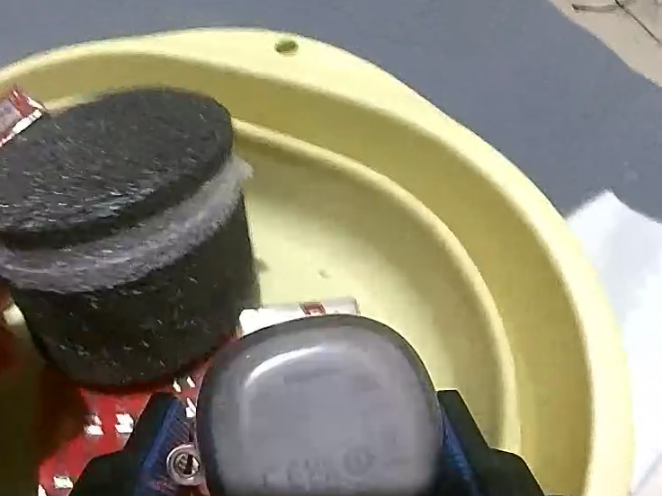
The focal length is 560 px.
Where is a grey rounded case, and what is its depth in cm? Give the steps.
Pixel: (316, 435)
Endpoints: (202, 462), (439, 412)
Apparent size = sqrt((439 - 202)**2 + (462 - 412)**2) = 242 px
Physical size ~ 4.2 cm
Depth = focal length * physical size / apparent size = 560 * 4.2 / 242 = 9.7 cm
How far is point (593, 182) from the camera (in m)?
0.177
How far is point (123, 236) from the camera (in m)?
0.105
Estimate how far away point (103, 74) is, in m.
0.171
